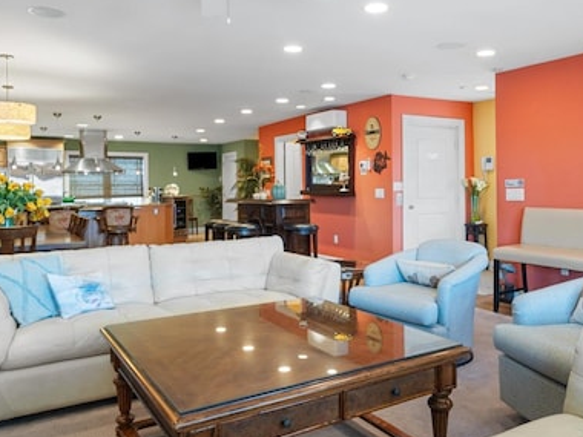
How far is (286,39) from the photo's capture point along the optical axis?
4.29m

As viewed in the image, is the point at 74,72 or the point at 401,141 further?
the point at 401,141

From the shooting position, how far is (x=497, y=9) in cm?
344

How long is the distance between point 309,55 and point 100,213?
427cm

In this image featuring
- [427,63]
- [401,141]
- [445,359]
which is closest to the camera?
[445,359]

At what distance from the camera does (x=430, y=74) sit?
18.2 ft

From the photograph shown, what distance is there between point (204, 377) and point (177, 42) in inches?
130

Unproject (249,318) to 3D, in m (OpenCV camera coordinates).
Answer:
(-0.21, 0.50, 2.71)

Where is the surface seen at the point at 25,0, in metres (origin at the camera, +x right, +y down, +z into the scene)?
(-1.72, -1.42, 3.42)

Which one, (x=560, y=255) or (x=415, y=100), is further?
(x=415, y=100)

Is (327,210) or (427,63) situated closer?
(427,63)

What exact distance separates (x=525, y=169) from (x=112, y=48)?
4182 millimetres

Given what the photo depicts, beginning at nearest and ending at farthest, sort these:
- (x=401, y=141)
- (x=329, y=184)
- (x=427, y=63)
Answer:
(x=427, y=63), (x=401, y=141), (x=329, y=184)

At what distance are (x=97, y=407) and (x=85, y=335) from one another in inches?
16.9

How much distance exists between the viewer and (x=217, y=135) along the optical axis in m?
12.3

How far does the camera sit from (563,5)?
333 centimetres

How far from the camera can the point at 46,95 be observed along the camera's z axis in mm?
7061

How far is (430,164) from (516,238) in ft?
6.81

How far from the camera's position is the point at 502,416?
108 inches

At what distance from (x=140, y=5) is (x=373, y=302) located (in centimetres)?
258

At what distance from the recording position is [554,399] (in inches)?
92.3

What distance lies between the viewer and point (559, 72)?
479 cm

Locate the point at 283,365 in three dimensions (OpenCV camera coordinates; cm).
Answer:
(-3, 55, 199)
